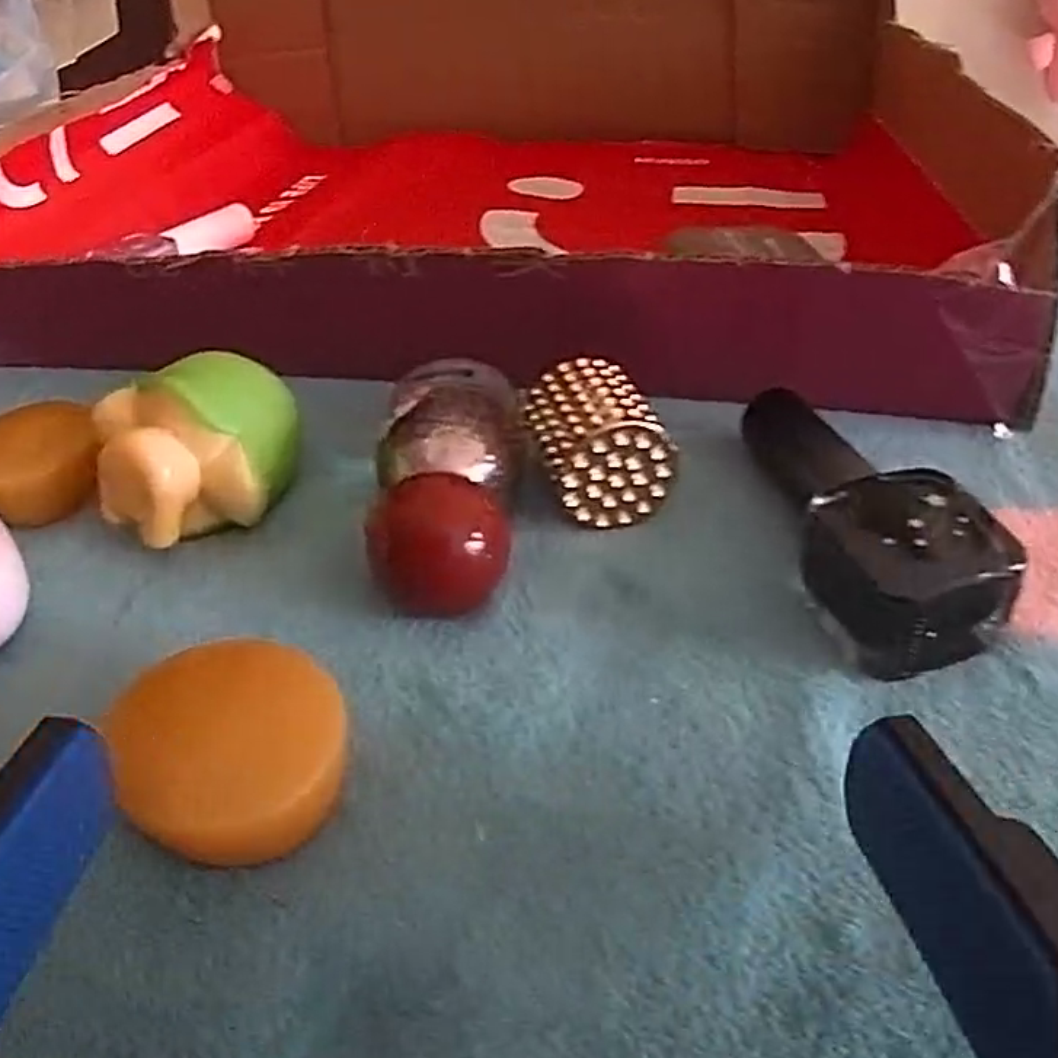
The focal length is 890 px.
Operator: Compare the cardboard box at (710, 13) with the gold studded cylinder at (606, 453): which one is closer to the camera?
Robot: The gold studded cylinder
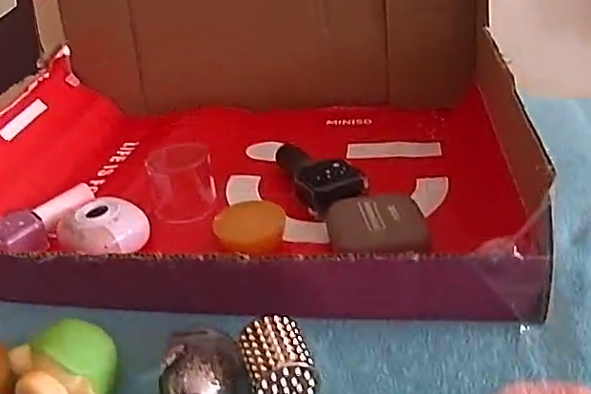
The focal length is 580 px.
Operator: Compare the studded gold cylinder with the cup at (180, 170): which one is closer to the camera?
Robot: The studded gold cylinder
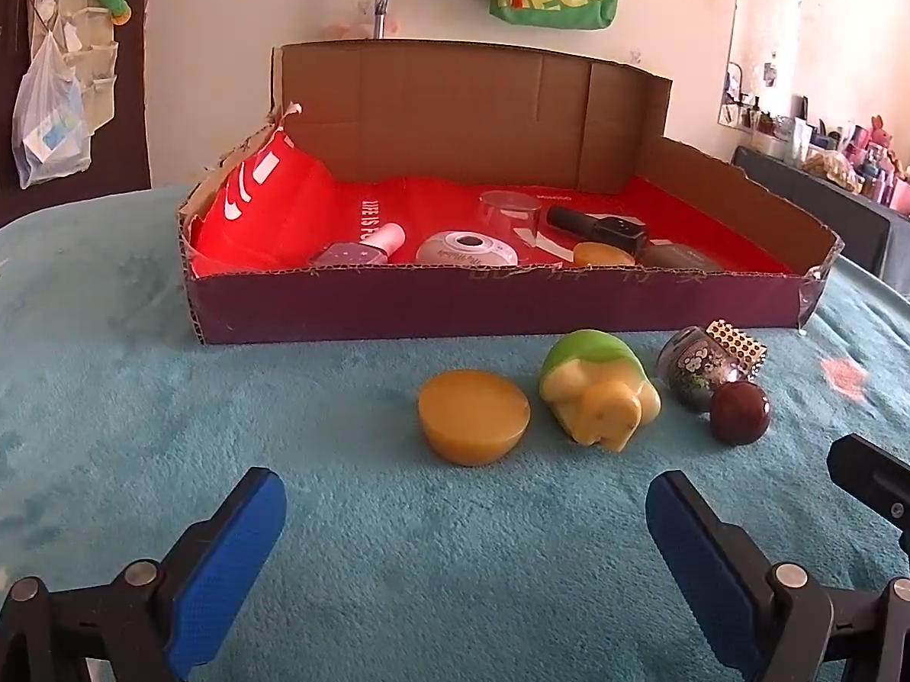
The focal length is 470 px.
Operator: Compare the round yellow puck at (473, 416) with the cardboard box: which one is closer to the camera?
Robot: The round yellow puck
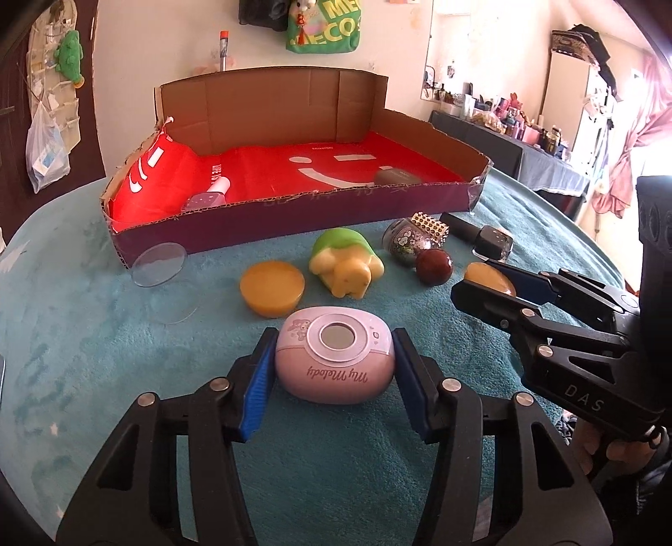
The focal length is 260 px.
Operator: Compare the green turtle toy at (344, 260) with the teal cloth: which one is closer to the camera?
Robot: The teal cloth
